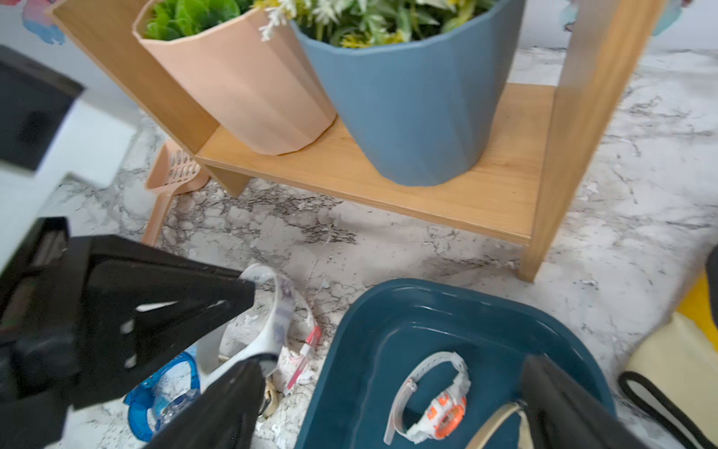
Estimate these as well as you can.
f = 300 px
What's the depth of the spot at (279,426) in this frame?
A. 26 centimeters B. 53 centimeters C. 37 centimeters D. 75 centimeters
Answer:
A.
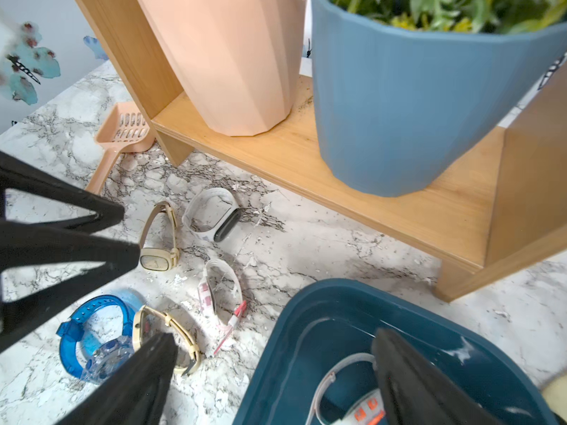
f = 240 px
What's the depth of the spot at (453,281) in this frame?
A. 31 centimeters B. 46 centimeters C. 21 centimeters
Answer:
C.
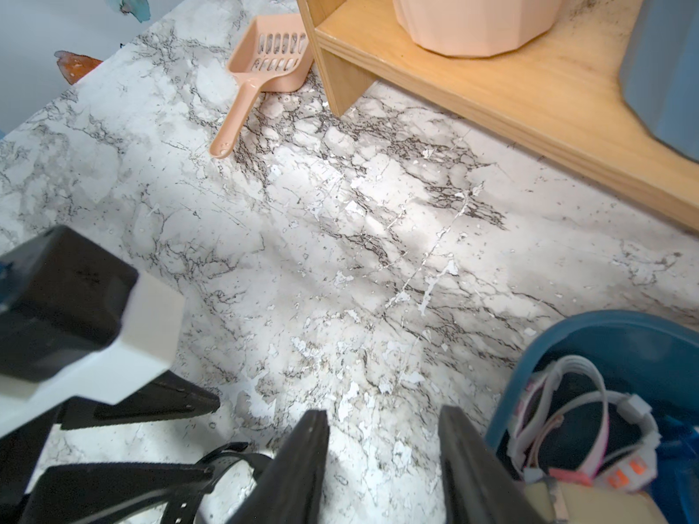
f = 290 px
What's the depth of the spot at (430,198) in this frame?
A. 23 centimeters B. 12 centimeters
Answer:
A.
